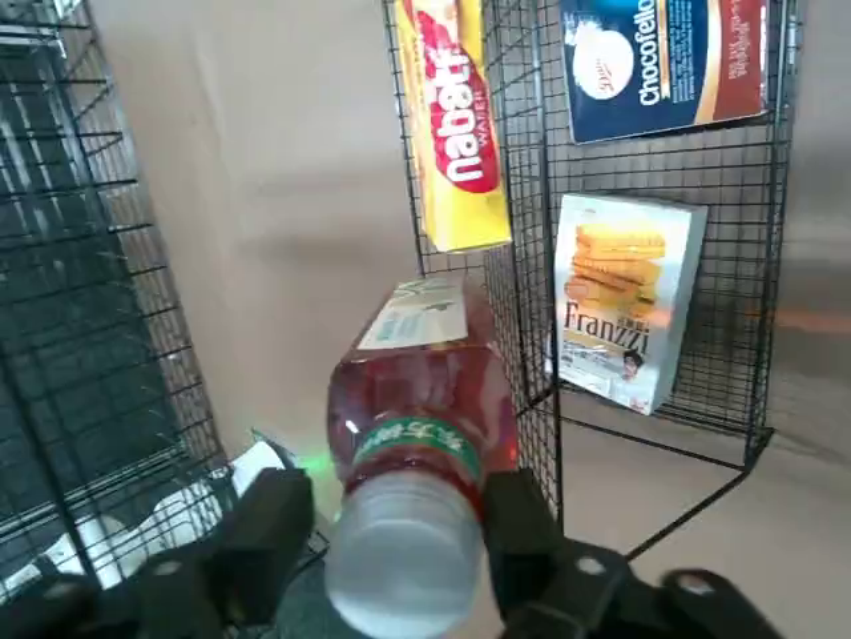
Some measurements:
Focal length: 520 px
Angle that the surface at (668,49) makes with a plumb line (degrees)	88 deg
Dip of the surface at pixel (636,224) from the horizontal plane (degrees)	6 deg
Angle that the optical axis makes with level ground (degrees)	41 deg
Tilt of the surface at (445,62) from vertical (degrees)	55 deg
